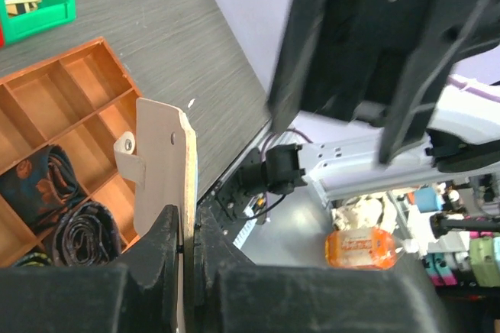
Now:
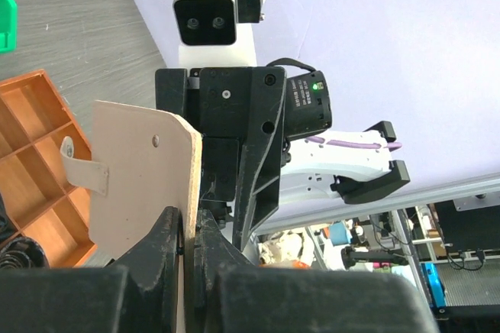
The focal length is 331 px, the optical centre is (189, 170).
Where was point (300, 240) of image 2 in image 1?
[380, 206]
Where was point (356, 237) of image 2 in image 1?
[450, 203]
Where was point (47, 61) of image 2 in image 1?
[107, 29]
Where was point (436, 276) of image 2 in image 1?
out of view
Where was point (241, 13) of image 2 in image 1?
moved
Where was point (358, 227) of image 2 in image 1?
[452, 192]
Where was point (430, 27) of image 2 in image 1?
out of view
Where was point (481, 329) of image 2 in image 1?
out of view
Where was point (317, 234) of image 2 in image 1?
[400, 200]
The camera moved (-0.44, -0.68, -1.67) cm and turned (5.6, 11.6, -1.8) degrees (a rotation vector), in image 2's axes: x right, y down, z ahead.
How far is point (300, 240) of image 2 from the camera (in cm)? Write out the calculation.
In image 1: (380, 206)
Lens distortion: small
With the camera's turn undone = (380, 206) rotated by (-5.6, -11.6, 1.8) degrees = (300, 239)
Shift in y = 239 - 240 = -1 px, too small to triangulate
Depth ≈ 104.9 cm
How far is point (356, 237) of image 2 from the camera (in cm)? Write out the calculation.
In image 1: (450, 203)
Lens distortion: small
With the camera's turn undone = (450, 203) rotated by (-5.6, -11.6, 1.8) degrees = (356, 236)
Shift in y = 236 - 237 = -1 px, too small to triangulate
Depth ≈ 137.6 cm
